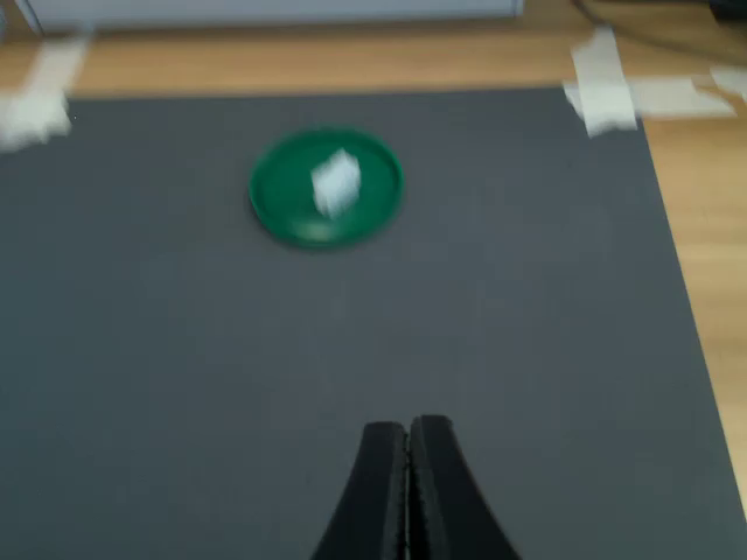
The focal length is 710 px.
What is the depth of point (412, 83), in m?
0.468
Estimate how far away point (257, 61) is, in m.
0.488
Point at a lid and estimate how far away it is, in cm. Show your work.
Position in the image: (286, 215)
Endpoints: (249, 188), (403, 188)
Apparent span = 403 − 249 = 154 px
Real span ≈ 8.9 cm
Distance from the camera = focal length × real span ÷ apparent span = 710 × 8.9 ÷ 154 = 41.0 cm
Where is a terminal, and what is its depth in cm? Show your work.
Position in the image: (336, 186)
Endpoints: (314, 202), (358, 166)
Apparent span = √((358 − 314)² + (202 − 166)²) = 57 px
Real span ≈ 3.3 cm
Distance from the camera = focal length × real span ÷ apparent span = 710 × 3.3 ÷ 57 = 41.1 cm
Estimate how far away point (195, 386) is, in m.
0.347
